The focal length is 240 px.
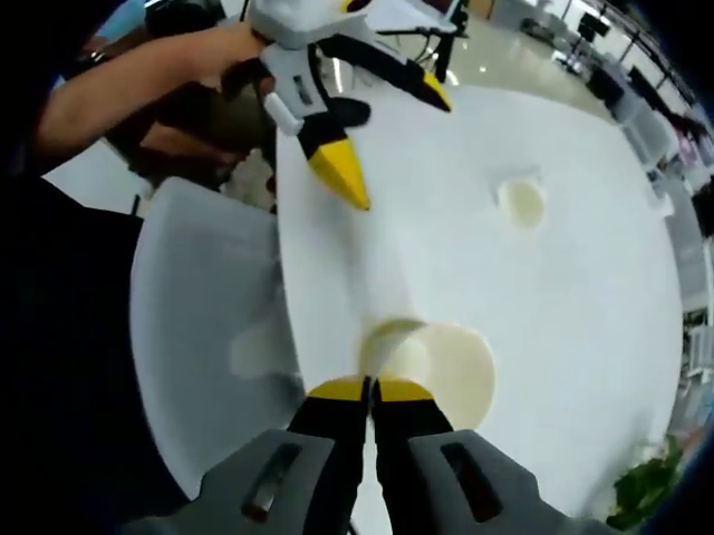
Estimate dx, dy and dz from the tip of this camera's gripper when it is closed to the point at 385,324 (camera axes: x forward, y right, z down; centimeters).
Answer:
(14.8, 1.1, 0.7)

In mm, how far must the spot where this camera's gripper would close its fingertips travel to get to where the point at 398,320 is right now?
150

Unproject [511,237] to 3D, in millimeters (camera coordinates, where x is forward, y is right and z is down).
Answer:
(292, 208, -50)

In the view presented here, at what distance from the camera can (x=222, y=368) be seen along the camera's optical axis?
0.767 feet

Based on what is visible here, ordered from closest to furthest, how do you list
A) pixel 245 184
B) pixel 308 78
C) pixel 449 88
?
1. pixel 308 78
2. pixel 449 88
3. pixel 245 184

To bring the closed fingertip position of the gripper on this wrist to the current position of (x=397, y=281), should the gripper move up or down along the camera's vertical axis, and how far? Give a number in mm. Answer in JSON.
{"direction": "up", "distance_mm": 44}

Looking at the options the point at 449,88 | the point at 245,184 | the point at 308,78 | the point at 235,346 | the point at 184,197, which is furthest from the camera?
the point at 245,184

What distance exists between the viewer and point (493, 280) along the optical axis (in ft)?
0.921

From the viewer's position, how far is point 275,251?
32.6 centimetres

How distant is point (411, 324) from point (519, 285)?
0.164 m

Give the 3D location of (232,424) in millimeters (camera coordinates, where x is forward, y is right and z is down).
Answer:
(220, -173, 196)

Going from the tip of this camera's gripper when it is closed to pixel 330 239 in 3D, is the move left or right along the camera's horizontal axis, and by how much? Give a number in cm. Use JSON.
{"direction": "left", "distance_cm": 5.8}

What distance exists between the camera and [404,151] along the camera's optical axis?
1.079 ft

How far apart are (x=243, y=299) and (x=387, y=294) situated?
18.8 cm

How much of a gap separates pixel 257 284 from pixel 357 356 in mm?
166

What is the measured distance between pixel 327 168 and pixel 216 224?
0.606 ft

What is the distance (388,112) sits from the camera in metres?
0.351

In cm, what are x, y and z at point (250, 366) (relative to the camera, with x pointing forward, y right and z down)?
(27.6, -15.9, 12.8)

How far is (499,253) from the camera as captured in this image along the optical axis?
11.34 inches

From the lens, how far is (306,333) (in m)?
0.277

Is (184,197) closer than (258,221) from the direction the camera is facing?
Yes

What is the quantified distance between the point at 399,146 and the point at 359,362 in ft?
1.046

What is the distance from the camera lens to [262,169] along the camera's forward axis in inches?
43.11

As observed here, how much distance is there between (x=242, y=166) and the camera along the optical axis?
1.114 m

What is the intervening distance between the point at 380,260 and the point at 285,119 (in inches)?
8.03

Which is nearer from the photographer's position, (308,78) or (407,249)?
(308,78)
